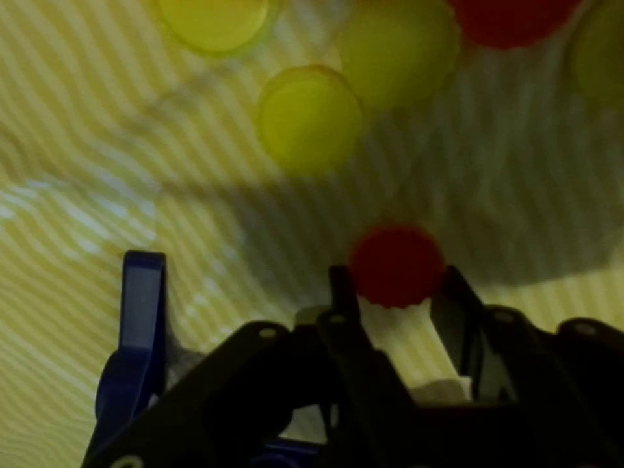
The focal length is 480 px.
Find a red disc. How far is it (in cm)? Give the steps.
Position in the image: (398, 267)
Edges: (353, 279), (440, 252)
Apparent size = √((440 − 353)² + (279 − 252)²) = 91 px
Physical size ≈ 2.9 cm
Distance = focal length × physical size ÷ apparent size = 480 × 2.9 ÷ 91 = 15.3 cm
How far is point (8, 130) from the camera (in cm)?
14.3
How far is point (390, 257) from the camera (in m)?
0.151
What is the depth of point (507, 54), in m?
0.127
